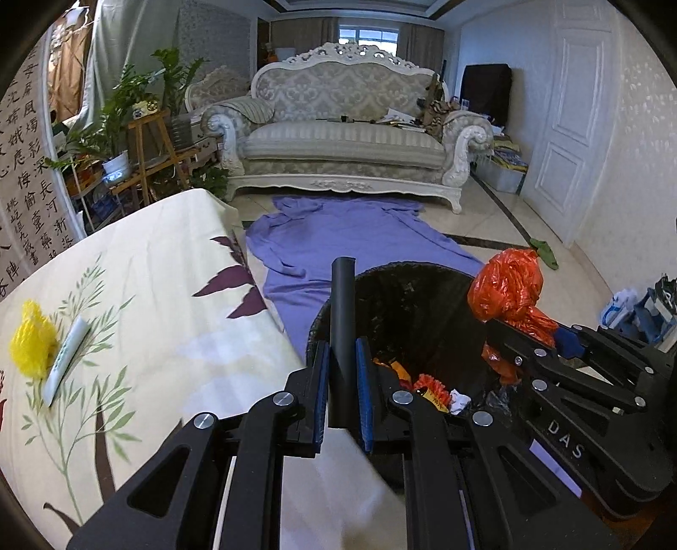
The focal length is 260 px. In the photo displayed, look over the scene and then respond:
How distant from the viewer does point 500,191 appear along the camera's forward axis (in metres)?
2.129

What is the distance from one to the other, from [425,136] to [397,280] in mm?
1453

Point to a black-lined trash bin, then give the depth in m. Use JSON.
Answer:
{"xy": [406, 279], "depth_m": 0.343}

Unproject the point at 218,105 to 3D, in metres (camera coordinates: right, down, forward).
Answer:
(-0.791, -1.141, 1.230)

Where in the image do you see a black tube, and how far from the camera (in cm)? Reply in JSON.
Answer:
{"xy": [343, 313], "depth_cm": 13.3}

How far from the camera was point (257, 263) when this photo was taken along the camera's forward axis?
1177mm

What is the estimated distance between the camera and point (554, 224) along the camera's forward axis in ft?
5.412

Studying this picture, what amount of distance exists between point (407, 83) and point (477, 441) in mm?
2304

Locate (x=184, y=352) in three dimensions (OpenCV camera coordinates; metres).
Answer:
(-0.109, 0.047, 0.152)

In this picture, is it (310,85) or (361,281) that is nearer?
(361,281)

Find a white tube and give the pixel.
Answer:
[65, 359]

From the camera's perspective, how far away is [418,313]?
36.7 centimetres

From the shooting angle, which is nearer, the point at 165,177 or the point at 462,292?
the point at 462,292

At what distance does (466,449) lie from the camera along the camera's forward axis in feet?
0.203

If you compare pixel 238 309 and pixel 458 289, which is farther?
pixel 458 289

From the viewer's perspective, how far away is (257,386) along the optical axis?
0.141 meters

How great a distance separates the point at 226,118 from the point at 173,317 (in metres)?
1.646

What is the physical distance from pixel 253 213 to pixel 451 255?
1.182 meters

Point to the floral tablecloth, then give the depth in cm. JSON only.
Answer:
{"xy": [160, 296], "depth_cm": 18.6}

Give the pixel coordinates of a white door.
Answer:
(563, 127)

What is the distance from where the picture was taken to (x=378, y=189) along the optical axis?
157.2 cm

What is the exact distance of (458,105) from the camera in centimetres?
132.5

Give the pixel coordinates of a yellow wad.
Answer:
(31, 343)
